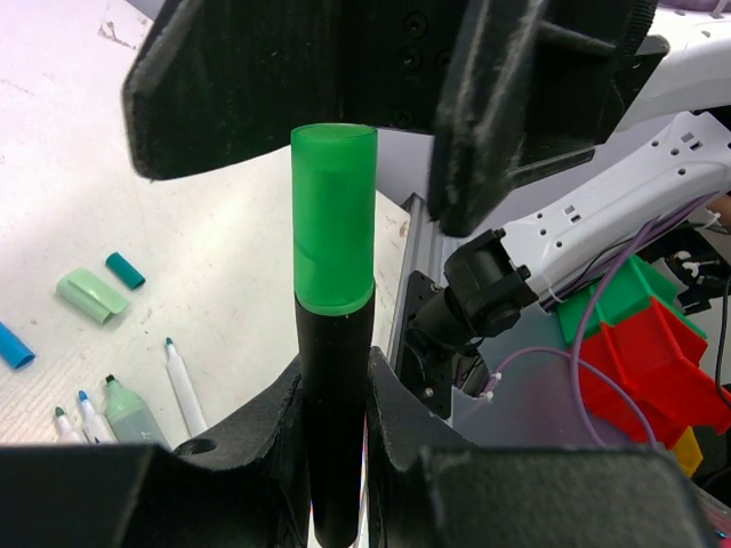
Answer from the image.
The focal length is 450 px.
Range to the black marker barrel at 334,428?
approximately 10.3 centimetres
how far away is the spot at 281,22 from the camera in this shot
approximately 8.4 centimetres
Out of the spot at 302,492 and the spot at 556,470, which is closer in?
the spot at 556,470
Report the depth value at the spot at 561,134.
approximately 10.8 centimetres
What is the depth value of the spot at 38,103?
approximately 39.2 centimetres
